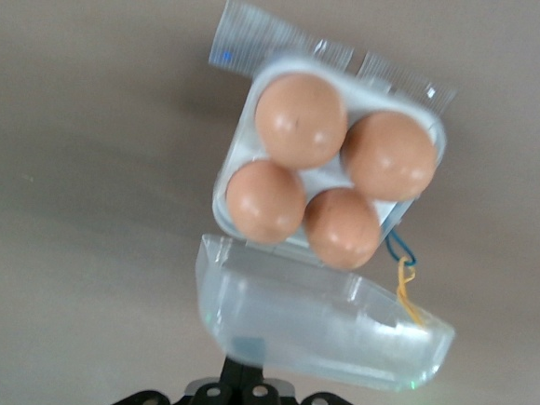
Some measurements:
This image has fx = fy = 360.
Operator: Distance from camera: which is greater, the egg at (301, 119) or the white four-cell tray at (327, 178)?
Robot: The white four-cell tray
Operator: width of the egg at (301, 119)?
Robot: 1.6 inches
